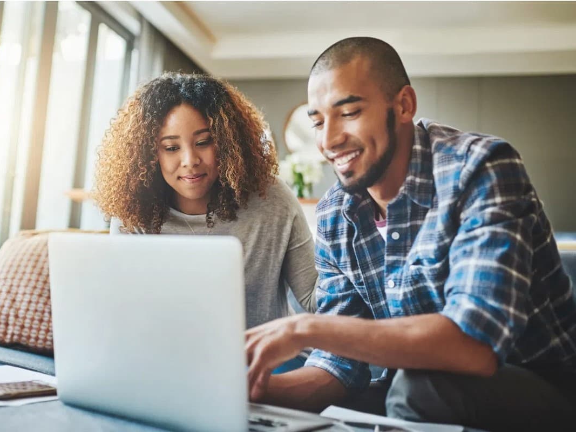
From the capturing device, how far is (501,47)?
484 cm

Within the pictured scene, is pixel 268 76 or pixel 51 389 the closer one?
pixel 51 389

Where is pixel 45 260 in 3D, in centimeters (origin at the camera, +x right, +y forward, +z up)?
(-70, 163, -13)

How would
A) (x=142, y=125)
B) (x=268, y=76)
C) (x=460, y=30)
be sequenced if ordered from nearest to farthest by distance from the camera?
(x=142, y=125)
(x=460, y=30)
(x=268, y=76)

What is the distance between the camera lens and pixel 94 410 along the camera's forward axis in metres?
0.82

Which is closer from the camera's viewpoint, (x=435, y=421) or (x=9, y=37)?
(x=435, y=421)

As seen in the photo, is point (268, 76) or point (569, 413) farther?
point (268, 76)

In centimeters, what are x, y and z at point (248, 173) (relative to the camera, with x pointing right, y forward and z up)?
(-11, 153, 11)

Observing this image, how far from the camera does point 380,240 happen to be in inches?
45.0

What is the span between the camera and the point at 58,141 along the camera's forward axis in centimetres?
388

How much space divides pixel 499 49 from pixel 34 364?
4597mm

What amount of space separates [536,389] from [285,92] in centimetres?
516

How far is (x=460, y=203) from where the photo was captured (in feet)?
3.12

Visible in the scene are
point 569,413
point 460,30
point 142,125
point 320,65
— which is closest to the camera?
point 569,413

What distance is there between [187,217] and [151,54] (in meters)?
3.39

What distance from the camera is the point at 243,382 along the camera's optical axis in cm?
63

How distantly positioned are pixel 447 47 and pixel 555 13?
0.86 meters

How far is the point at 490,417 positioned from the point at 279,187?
91 cm

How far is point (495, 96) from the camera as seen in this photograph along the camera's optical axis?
545 cm

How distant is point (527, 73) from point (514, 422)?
5181 millimetres

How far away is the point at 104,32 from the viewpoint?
14.3 feet

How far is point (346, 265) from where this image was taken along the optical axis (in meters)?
1.17

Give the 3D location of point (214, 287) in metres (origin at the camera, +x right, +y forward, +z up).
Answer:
(-0.08, 0.63, -0.08)
